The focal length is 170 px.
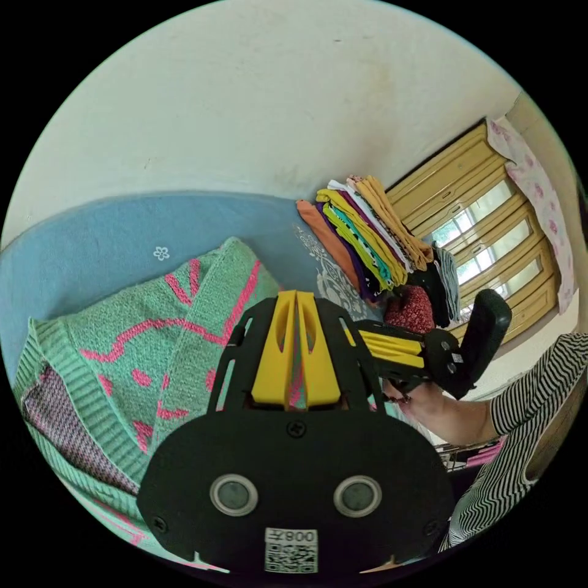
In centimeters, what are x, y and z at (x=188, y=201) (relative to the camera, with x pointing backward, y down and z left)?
(-32.6, -23.6, 25.7)

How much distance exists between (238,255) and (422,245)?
68.3 centimetres

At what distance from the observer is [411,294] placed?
28.46 inches

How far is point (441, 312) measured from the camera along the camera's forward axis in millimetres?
859

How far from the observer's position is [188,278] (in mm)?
235

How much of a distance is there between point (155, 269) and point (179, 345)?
14.6 centimetres

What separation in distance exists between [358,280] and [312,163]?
52.6 centimetres

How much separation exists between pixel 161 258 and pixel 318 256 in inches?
20.35

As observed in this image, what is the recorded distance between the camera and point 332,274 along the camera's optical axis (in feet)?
2.170

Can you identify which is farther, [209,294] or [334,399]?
[209,294]

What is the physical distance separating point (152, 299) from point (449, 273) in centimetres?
135.0

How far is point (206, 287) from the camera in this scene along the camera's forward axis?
0.759ft

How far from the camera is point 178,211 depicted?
298 mm

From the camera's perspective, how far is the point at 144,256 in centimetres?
22.1

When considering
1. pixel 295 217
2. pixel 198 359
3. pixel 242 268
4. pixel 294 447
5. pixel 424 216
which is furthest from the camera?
pixel 424 216

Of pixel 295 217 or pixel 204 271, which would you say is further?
pixel 295 217

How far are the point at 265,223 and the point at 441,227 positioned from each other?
2.062m

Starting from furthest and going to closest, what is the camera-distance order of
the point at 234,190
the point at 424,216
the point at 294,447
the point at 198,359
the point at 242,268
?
the point at 424,216, the point at 234,190, the point at 242,268, the point at 198,359, the point at 294,447

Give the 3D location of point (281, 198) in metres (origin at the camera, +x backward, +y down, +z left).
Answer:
(-0.653, -0.427, 0.062)

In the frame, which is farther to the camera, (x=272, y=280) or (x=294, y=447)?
(x=272, y=280)

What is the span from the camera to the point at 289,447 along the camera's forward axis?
0.042 m

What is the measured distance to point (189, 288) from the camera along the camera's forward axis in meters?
0.232

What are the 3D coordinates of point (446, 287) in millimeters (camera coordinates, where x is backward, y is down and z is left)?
(-827, -74, -940)
